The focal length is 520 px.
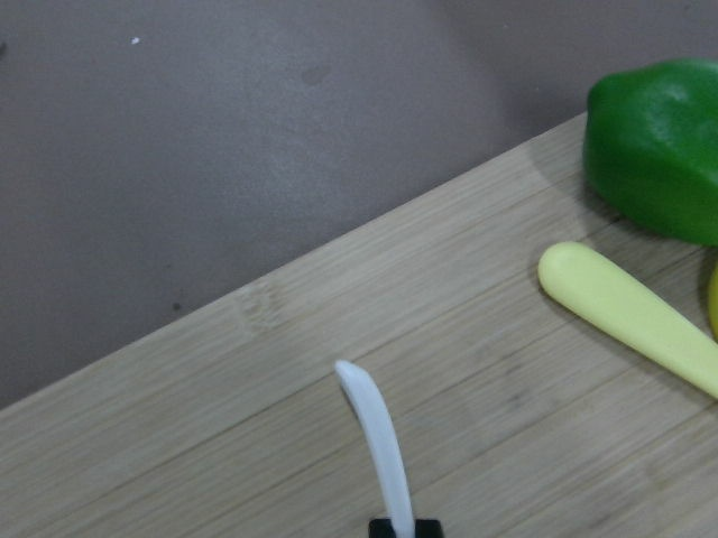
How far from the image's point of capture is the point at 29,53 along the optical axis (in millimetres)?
228

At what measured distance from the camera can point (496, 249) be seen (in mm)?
183

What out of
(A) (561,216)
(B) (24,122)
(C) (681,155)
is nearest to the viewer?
(C) (681,155)

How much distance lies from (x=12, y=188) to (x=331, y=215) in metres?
0.130

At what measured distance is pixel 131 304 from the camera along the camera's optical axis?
19.6 cm

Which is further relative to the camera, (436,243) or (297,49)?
(297,49)

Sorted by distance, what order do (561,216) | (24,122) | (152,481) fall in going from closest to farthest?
(152,481), (561,216), (24,122)

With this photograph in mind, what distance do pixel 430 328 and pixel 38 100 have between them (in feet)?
0.628

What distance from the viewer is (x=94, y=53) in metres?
0.227

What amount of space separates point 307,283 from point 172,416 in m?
0.062

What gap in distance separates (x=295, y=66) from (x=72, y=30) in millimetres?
103

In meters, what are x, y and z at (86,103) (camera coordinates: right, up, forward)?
(-0.116, 0.070, 0.220)

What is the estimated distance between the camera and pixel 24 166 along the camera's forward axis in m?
0.213

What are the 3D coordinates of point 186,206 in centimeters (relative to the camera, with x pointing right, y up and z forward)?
(-6.9, 2.4, 20.7)

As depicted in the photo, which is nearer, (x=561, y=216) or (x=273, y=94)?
(x=561, y=216)

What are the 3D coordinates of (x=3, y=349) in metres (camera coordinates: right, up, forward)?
(-0.133, -0.030, 0.192)

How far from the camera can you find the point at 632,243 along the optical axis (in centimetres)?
18.2

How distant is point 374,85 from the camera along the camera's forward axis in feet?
0.724

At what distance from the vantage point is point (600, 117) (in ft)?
0.521

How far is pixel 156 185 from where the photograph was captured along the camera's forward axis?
8.25 inches

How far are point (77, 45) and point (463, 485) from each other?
0.782 ft

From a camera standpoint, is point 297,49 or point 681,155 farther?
point 297,49

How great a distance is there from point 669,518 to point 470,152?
0.472 ft
